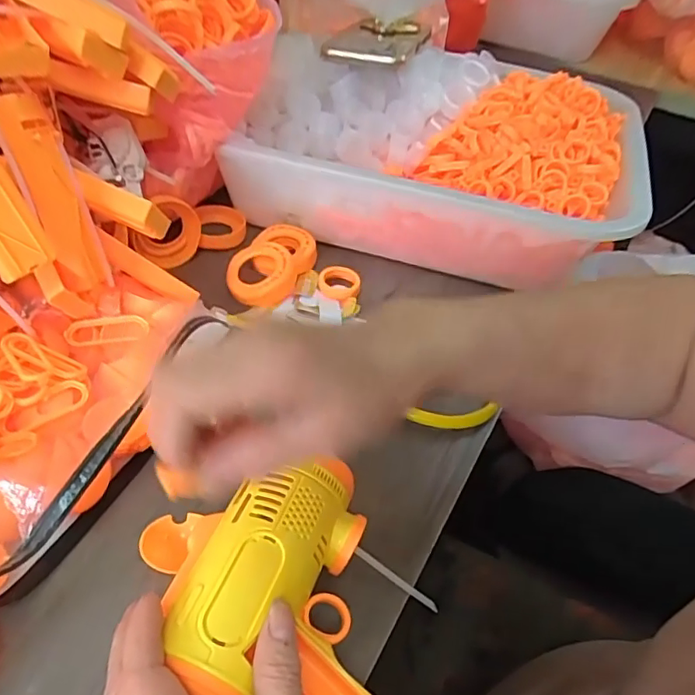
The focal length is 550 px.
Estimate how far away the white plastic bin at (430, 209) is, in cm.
50.5
